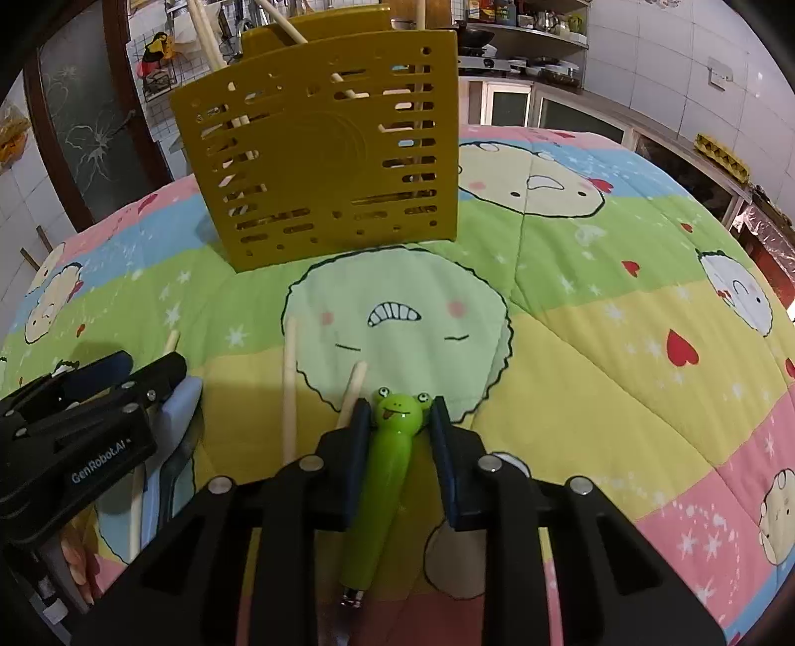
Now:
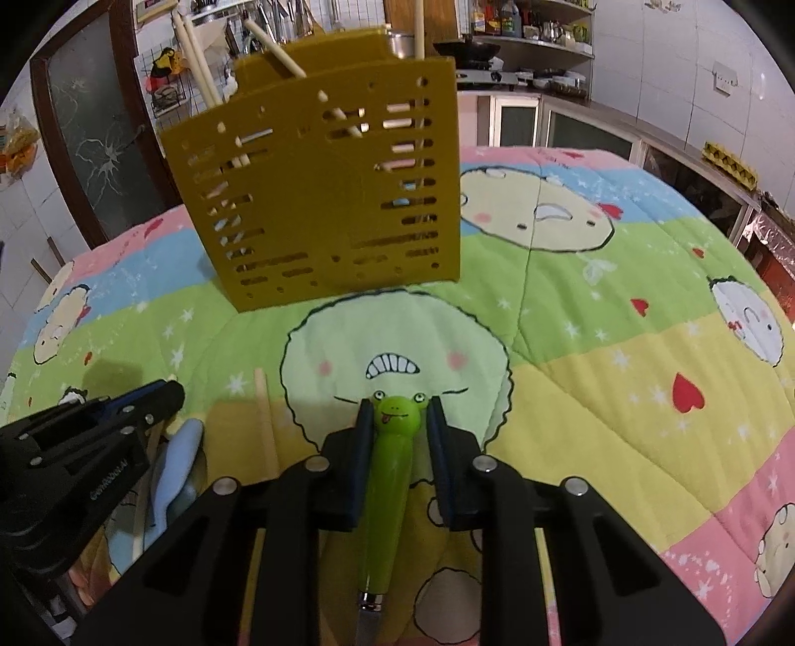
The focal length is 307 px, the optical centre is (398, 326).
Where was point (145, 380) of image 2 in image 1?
[140, 343]
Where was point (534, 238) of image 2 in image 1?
[528, 205]
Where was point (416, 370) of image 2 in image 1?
[418, 318]
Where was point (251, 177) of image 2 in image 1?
[255, 135]
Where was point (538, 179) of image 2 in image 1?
[531, 154]
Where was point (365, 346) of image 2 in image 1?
[367, 296]
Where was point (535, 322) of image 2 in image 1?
[530, 277]
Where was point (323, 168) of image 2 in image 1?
[329, 126]
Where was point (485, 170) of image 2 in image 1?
[478, 144]
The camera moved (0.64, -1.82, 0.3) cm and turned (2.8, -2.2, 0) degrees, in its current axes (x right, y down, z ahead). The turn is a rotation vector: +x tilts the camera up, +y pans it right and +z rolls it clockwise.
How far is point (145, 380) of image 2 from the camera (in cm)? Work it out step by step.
Same point in image 1: (140, 343)
Lens distortion: too large to triangulate
Depth by eye ≈ 15.6 cm
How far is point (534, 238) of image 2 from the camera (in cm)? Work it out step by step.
Same point in image 1: (528, 205)
Lens distortion: too large to triangulate
Depth by eye ≈ 20.3 cm
